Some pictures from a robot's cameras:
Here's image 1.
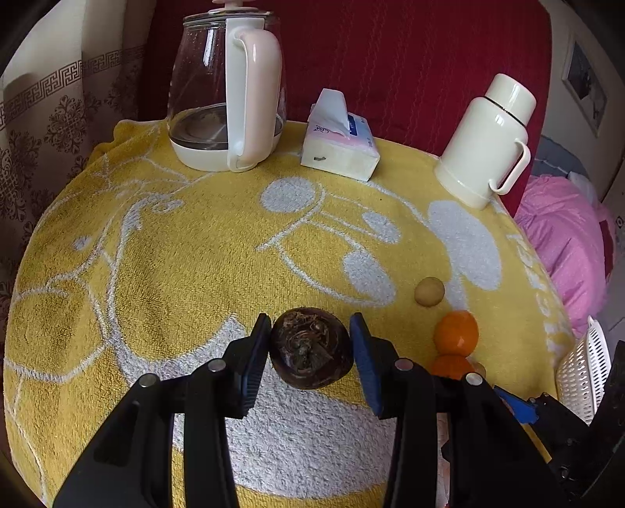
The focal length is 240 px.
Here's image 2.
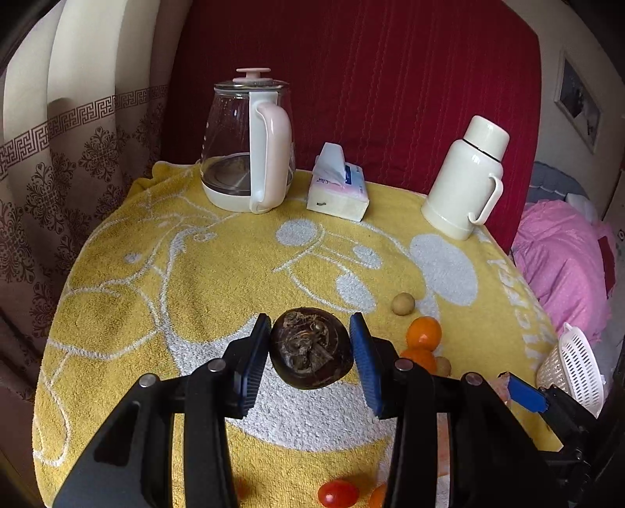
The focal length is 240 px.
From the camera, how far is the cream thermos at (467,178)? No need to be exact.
14in
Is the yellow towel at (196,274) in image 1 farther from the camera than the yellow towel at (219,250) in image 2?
no
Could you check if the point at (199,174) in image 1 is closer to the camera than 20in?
yes
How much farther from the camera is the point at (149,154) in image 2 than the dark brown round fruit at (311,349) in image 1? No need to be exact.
21in
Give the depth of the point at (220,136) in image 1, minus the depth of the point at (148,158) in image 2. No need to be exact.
-16in
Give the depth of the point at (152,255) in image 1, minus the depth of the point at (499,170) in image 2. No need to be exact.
-6in
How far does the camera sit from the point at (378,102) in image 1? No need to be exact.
26in
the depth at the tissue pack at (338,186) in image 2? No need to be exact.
14in
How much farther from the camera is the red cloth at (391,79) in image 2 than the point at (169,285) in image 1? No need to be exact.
20in
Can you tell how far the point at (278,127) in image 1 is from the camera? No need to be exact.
10in
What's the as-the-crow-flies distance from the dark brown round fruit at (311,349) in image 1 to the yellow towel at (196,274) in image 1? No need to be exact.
4in
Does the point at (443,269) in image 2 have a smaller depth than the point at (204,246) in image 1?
no
